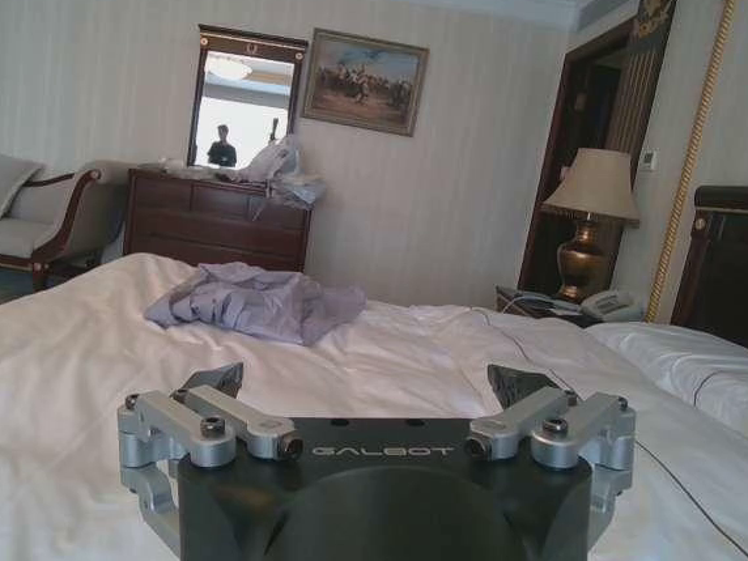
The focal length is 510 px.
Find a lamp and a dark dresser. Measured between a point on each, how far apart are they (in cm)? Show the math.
Lamp: at (595, 190), depth ≈ 227.3 cm
Dark dresser: at (187, 220), depth ≈ 321.5 cm
Gap in the image plane ≈ 209.8 cm
Depth gap = 321.5 - 227.3 = 94.2 cm
Total distance = √(gap in the image plane² + depth gap²) = √(209.8² + 94.2²) = 230.0 cm
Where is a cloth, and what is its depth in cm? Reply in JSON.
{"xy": [239, 297], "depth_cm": 121.3}
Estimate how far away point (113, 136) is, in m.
3.596
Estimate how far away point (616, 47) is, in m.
2.949
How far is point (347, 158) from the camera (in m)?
3.635
